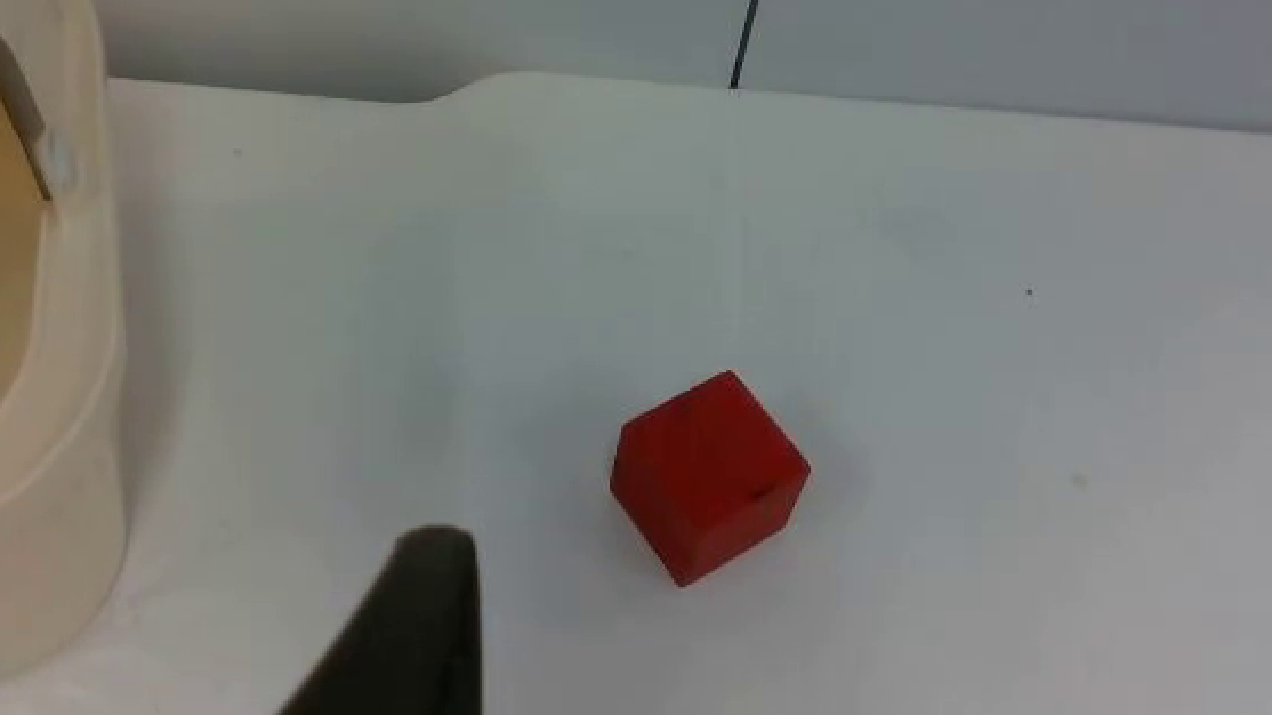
width of the red block in scene:
0.07 m.
